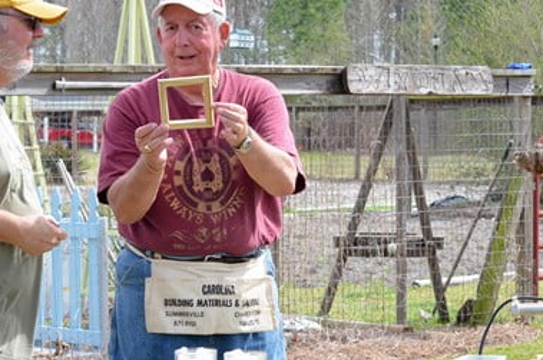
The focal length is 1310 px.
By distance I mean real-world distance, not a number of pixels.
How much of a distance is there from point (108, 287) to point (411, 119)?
2859 mm

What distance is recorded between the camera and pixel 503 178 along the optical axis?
9.89 meters

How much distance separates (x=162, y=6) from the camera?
3.70 metres

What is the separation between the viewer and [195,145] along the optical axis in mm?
3756

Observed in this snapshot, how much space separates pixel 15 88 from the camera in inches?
299

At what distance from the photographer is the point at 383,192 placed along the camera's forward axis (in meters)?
9.38

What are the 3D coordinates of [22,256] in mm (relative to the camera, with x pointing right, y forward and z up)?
(-675, 3561, -205)

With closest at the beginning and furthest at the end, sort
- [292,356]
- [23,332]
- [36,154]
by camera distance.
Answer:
1. [23,332]
2. [292,356]
3. [36,154]

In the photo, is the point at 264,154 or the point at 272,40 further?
the point at 272,40

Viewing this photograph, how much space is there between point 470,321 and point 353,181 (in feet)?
4.40

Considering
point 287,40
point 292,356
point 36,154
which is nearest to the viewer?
point 292,356

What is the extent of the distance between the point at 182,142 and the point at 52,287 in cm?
501

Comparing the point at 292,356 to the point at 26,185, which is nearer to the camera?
the point at 26,185

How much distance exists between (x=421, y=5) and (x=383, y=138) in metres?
31.4

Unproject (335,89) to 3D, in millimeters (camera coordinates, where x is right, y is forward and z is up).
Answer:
(432, 8791, 605)

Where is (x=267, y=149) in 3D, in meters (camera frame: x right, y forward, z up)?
(-0.01, 3.60, 0.08)

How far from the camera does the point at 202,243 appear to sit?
3771 mm

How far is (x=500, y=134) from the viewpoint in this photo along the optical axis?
32.4 ft

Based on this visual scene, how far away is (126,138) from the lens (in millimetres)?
3802

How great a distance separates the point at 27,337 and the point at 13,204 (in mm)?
368

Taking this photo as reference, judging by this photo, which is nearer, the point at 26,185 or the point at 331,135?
the point at 26,185

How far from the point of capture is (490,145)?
9829mm

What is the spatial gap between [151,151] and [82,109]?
598 centimetres
